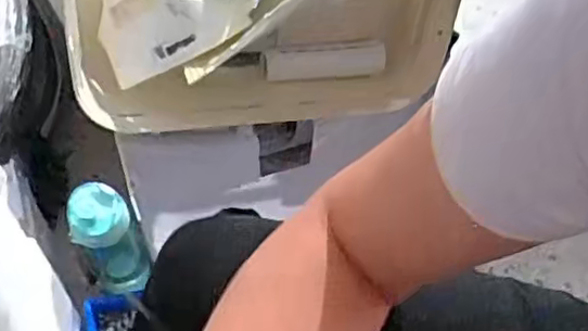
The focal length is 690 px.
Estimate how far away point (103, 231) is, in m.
0.845
